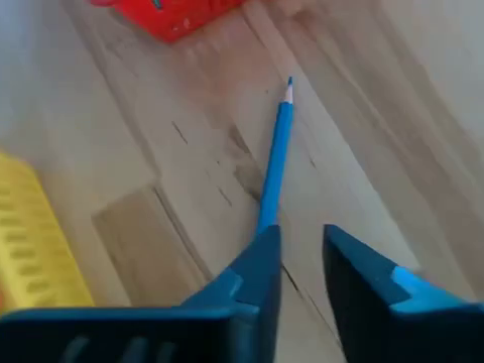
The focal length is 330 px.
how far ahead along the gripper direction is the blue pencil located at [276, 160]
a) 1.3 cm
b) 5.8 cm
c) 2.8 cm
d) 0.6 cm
b
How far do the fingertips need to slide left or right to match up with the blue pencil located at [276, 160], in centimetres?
1.0 cm to the left.
